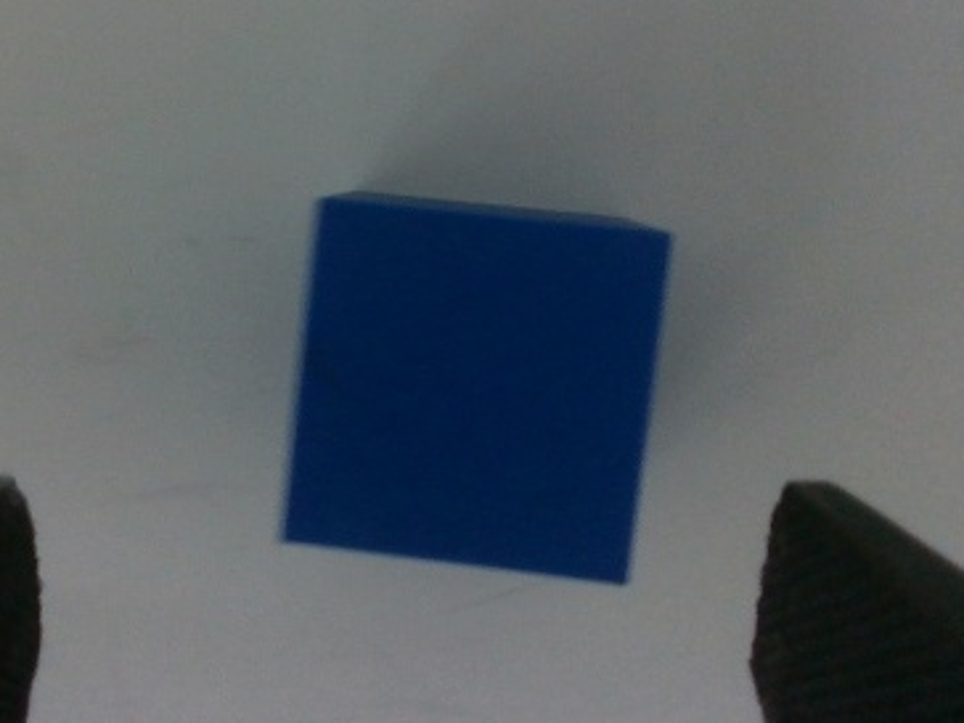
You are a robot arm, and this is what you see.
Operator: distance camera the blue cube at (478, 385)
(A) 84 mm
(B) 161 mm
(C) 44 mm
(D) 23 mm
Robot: B
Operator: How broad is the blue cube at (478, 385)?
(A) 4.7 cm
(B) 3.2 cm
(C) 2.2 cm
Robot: A
